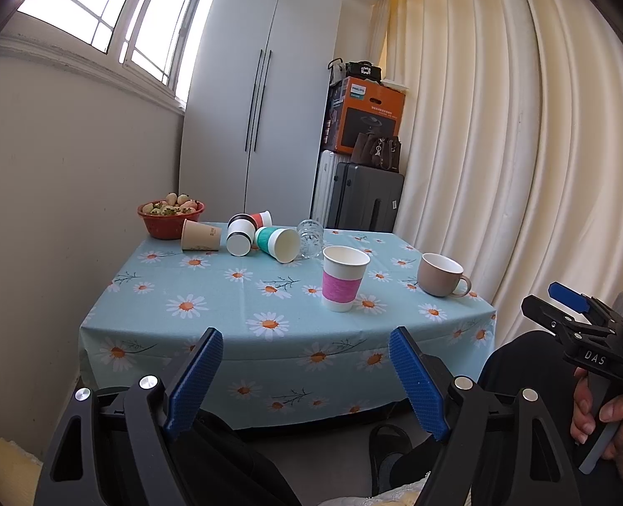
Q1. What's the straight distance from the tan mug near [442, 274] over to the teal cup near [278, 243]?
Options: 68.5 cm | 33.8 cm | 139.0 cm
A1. 33.8 cm

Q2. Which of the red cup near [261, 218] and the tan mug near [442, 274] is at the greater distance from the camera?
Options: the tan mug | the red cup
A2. the red cup

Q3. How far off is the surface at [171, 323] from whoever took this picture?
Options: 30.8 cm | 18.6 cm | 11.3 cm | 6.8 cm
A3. 30.8 cm

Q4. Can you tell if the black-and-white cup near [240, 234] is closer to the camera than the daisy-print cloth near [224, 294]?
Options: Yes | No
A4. No

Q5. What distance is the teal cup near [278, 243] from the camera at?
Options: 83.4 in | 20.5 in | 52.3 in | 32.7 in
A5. 20.5 in

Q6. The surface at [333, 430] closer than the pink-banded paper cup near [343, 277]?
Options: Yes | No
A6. No

